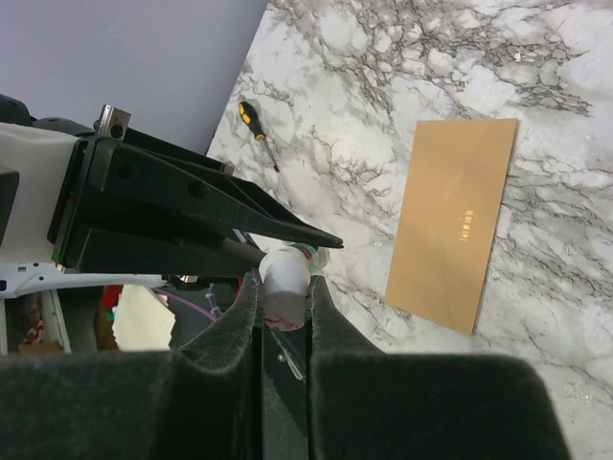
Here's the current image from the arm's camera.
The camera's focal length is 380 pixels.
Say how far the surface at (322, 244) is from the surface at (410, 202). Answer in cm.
27.0 centimetres
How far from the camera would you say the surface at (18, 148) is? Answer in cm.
14.9 centimetres
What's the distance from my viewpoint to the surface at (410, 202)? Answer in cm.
44.0 centimetres
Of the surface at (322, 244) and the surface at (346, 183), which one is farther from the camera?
the surface at (346, 183)
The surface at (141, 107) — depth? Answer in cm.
69.7 centimetres
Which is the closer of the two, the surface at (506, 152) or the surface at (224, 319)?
the surface at (224, 319)
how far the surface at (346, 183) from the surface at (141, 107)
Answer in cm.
44.1 centimetres
